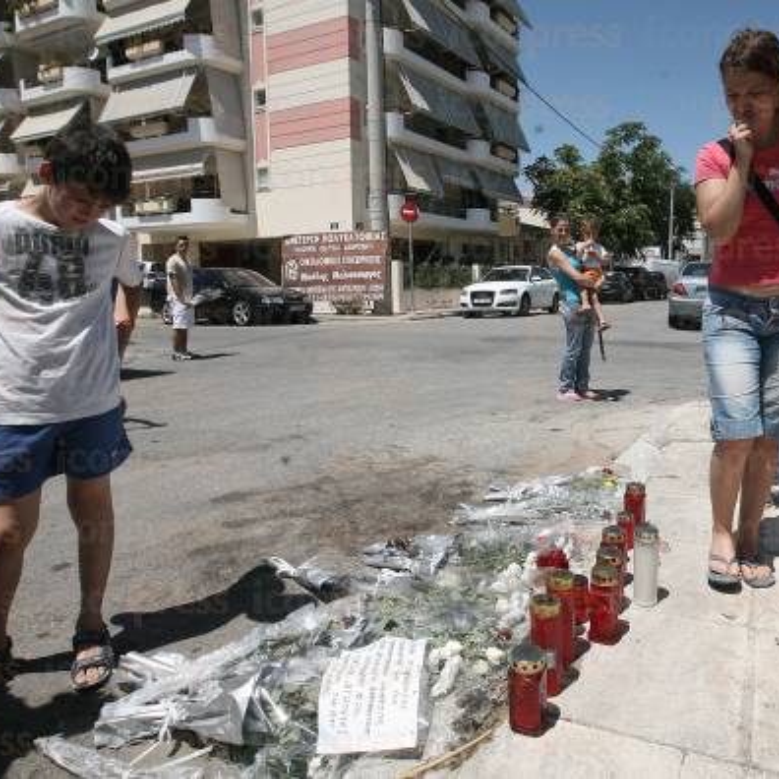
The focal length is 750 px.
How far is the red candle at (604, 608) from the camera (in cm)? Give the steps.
Opposite edges: (605, 563), (604, 644)
True size ≈ 25.9 cm
Size in pixels = √((605 - 604)² + (644 - 563)²) = 81 px
Distance = focal length × true size / size in pixels = 750 × 25.9 / 81 = 239.8 cm
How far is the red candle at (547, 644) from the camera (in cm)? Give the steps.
Opposite edges: (543, 593), (550, 696)
True size ≈ 29.7 cm
Size in pixels = √((550 - 543)² + (696 - 593)²) = 103 px
Distance = focal length × true size / size in pixels = 750 × 29.7 / 103 = 216.3 cm
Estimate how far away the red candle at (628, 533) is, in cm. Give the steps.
Opposite edges: (622, 510), (631, 550)
True size ≈ 16.2 cm
Size in pixels = √((631 - 622)² + (550 - 510)²) = 41 px
Distance = focal length × true size / size in pixels = 750 × 16.2 / 41 = 296.3 cm
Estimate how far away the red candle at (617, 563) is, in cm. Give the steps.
Opposite edges: (596, 553), (627, 600)
True size ≈ 19.2 cm
Size in pixels = √((627 - 596)² + (600 - 553)²) = 56 px
Distance = focal length × true size / size in pixels = 750 × 19.2 / 56 = 257.1 cm
